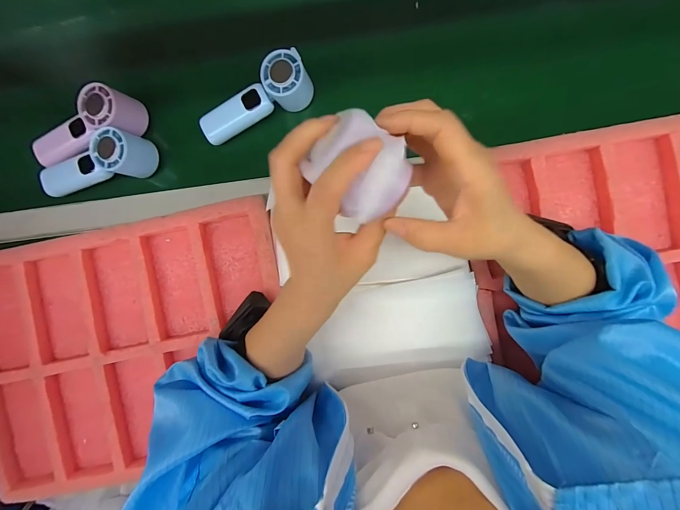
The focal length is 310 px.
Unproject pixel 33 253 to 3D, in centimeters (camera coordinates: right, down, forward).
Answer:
(-41.0, -0.2, 42.1)

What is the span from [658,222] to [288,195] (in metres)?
0.48

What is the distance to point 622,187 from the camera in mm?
387

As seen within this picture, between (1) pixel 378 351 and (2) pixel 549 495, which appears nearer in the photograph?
(2) pixel 549 495

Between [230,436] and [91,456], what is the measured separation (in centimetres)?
29.5

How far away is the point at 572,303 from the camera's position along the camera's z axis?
0.29m

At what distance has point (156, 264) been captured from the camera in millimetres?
426

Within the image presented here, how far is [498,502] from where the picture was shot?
0.20 metres

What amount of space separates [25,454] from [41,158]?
40.4 centimetres

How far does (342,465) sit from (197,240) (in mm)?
304

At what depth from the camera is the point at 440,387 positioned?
1.148ft

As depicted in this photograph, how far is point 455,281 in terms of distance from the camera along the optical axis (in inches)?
14.69

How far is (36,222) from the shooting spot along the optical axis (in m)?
0.53

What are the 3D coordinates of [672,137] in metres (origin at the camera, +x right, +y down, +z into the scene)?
(0.401, -0.142, 0.380)

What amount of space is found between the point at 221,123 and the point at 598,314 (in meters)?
0.46

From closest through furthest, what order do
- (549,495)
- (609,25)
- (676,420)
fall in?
(549,495)
(676,420)
(609,25)

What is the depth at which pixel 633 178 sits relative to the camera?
39.3cm

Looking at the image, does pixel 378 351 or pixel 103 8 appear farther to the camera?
pixel 103 8

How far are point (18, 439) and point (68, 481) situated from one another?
0.10 metres

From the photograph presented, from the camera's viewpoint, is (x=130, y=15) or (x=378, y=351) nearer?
(x=378, y=351)

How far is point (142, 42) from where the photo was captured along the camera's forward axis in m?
0.67

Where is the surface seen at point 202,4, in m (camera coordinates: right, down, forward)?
(-0.299, -0.544, 0.685)

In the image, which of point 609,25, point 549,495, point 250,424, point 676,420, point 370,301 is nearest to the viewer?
point 549,495
